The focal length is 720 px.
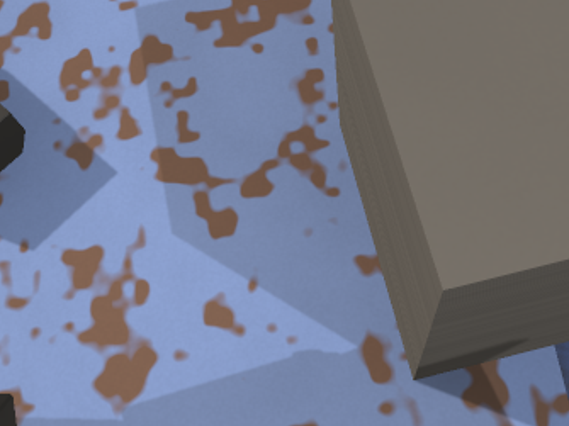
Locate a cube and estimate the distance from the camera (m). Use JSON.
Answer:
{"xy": [549, 111], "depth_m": 0.086}

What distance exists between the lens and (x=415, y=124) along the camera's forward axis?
87mm

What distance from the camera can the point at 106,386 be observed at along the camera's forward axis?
0.136 meters

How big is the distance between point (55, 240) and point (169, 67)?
4.6cm

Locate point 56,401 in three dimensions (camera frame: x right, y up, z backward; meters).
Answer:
(-0.042, -0.035, -0.135)

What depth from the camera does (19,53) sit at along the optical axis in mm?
169

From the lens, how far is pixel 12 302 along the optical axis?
0.473ft

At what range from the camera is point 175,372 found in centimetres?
13.5

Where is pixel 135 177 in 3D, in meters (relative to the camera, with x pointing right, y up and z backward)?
(-0.031, 0.007, -0.153)

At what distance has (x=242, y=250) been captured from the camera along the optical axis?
143 mm

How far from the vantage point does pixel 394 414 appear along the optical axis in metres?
0.128

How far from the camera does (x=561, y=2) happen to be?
0.092m
